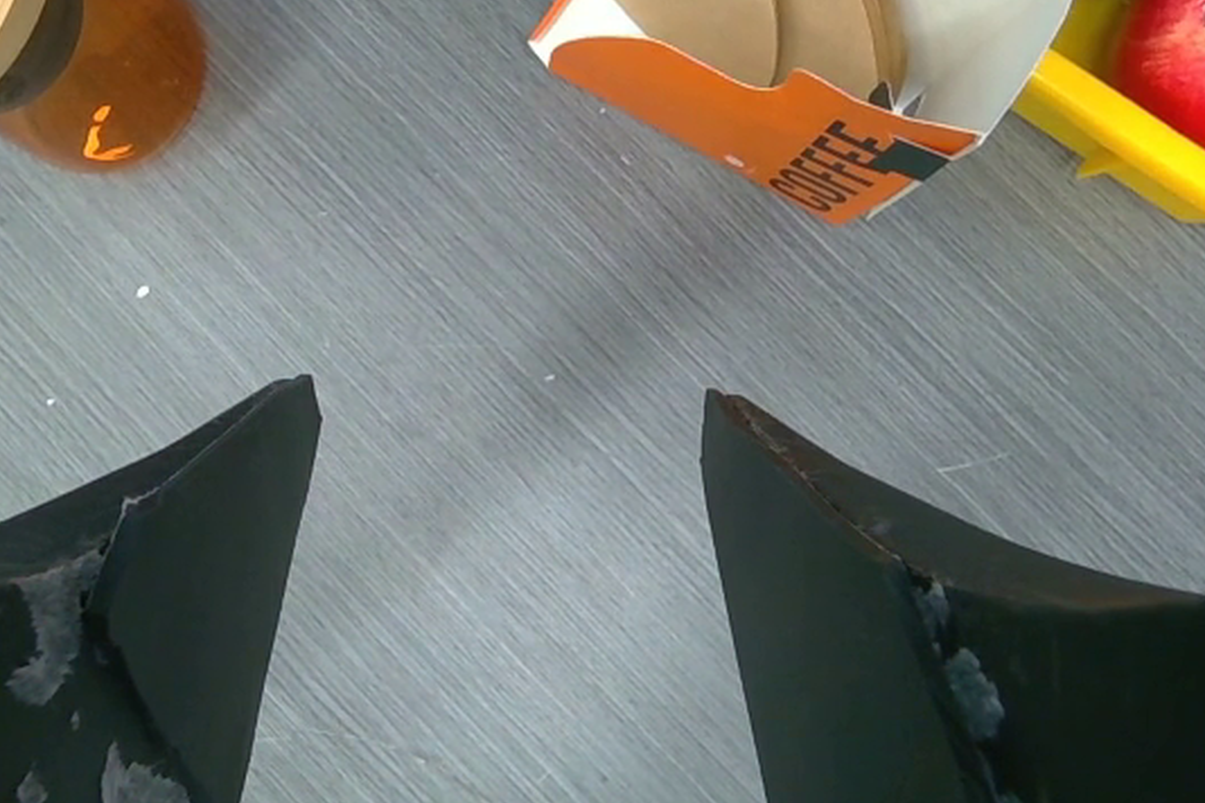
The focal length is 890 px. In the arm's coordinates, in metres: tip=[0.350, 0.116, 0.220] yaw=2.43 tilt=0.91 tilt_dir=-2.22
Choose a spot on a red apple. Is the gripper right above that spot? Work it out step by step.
Red apple: at (1176, 66)
Where the gripper would land: (551, 367)
Offset right in the picture ≈ 0.200 m
Offset up in the picture ≈ 0.099 m
Picture right, in the arm's axes = (cos(yaw), sin(yaw)) = (cos(2.43), sin(2.43)) = (-0.757, 0.653)
Picture up, in the arm's axes = (-sin(yaw), cos(yaw)) = (-0.653, -0.757)
Move = offset right × picture right + offset up × picture up = 0.200 × (-0.757, 0.653) + 0.099 × (-0.653, -0.757) = (-0.216, 0.056) m
New position = tip + move = (0.350, 0.116) + (-0.216, 0.056) = (0.134, 0.172) m
Distance to move = √((-0.216)² + 0.056²) = 0.223 m
Lined up (within 0.02 m)? 0.223 ≥ 0.02, so no
